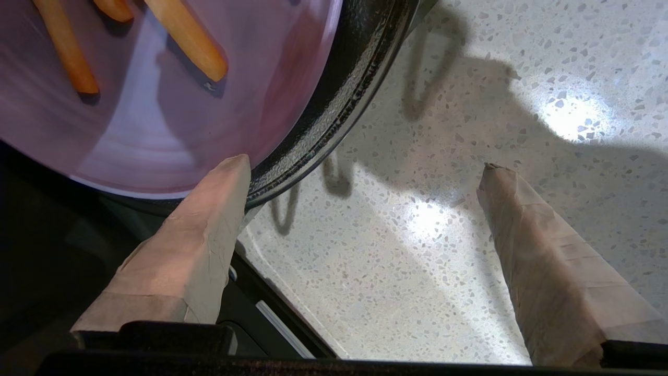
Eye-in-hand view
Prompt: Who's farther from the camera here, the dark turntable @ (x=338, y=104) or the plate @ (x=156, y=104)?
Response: the plate

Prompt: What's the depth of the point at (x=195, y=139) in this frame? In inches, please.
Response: around 6.9 inches

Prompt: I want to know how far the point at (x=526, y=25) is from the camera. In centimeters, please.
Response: around 15.1 centimeters

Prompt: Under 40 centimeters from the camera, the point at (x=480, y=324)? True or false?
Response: true

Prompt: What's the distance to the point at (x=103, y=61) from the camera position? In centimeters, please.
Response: around 17.3 centimeters

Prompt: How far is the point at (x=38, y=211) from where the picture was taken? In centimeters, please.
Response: around 19.5 centimeters

